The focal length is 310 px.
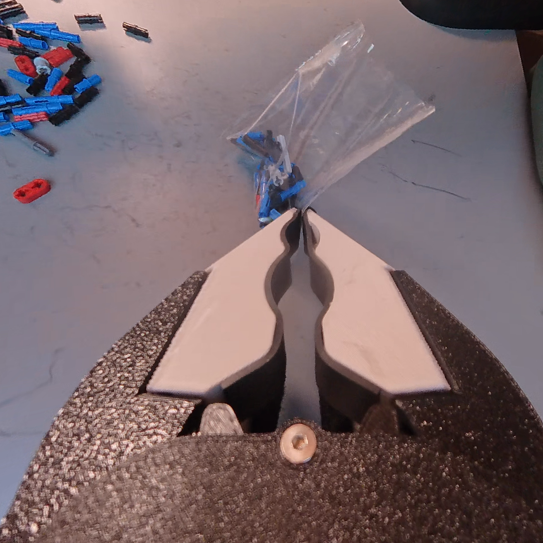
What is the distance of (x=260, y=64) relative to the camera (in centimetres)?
21.8

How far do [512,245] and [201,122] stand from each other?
8.51 inches

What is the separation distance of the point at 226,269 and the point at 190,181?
4.14 inches

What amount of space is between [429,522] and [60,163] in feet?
0.72

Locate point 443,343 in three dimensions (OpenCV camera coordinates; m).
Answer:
(0.041, 0.017, 0.072)

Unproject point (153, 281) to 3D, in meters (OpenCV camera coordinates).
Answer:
(-0.059, 0.004, 0.167)

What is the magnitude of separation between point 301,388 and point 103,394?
10.3 cm

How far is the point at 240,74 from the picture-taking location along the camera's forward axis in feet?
0.70

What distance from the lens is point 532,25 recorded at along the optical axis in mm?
253

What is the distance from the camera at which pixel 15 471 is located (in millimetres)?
141

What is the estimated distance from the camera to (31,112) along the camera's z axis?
18.7 centimetres

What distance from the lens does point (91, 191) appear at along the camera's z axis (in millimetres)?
180

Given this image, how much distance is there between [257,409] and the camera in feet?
0.25

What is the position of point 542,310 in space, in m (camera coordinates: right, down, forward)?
(0.164, 0.023, 0.173)

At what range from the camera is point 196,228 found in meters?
0.18

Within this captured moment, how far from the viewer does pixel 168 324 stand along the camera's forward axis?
8.4 cm

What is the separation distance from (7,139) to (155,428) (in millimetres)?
203

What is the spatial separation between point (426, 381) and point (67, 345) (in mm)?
154
